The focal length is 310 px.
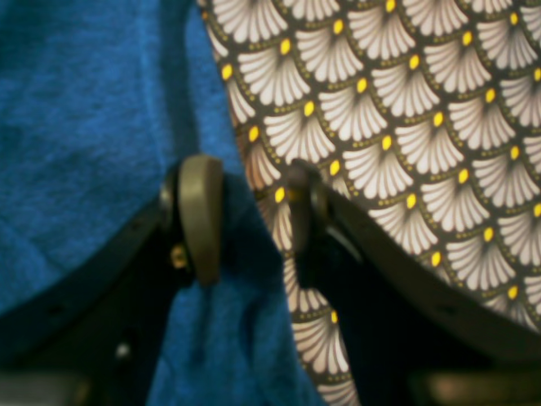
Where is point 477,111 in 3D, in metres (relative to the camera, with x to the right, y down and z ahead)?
(0.094, -0.042, 0.146)

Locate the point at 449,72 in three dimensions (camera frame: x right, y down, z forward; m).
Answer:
(0.081, -0.059, 0.145)

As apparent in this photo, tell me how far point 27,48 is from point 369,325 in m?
0.166

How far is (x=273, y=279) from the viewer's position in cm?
12.9

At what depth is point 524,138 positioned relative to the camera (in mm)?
148

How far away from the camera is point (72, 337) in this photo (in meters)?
0.049

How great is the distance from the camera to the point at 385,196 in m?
0.138

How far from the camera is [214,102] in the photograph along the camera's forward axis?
0.131 m

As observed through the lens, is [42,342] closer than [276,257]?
Yes

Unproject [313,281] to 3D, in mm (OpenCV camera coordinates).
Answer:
(14, 25, 101)

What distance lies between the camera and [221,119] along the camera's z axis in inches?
5.15

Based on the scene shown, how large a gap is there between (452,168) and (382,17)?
7.5 cm

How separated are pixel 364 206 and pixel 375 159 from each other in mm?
21

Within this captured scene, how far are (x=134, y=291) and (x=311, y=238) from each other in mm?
49

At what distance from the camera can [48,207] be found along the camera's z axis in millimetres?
123

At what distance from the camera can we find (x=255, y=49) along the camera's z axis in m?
0.134

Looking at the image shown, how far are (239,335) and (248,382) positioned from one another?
0.020m

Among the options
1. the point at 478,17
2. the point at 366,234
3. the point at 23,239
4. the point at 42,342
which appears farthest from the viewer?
the point at 478,17

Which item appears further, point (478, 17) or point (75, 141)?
point (478, 17)

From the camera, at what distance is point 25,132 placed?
12.3 cm

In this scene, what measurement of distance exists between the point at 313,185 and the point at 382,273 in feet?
0.111

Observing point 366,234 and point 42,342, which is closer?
point 42,342

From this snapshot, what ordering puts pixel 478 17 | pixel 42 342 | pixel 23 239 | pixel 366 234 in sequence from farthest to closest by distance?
pixel 478 17 → pixel 23 239 → pixel 366 234 → pixel 42 342
